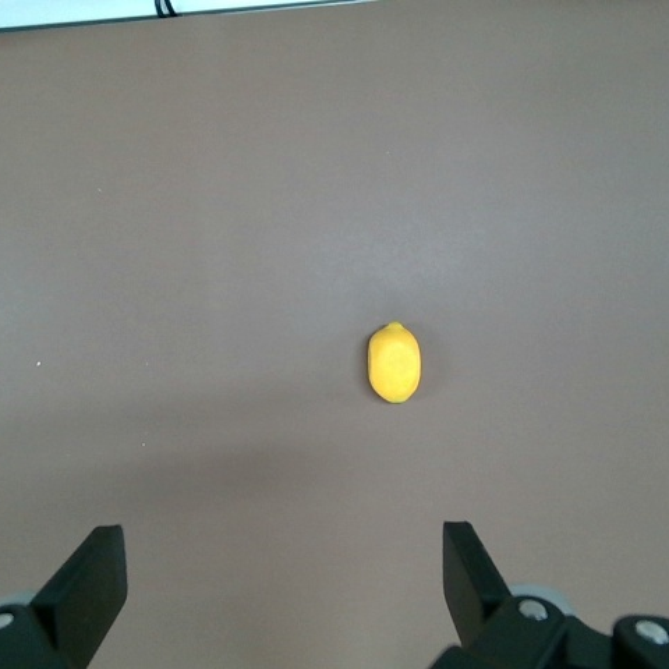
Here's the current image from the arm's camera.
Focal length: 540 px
Operator: How far are the tips of the gripper jaws from the lemon?
Robot: 443 millimetres
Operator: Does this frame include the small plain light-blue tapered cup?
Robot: Nope
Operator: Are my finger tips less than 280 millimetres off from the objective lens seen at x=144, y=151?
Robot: Not in view
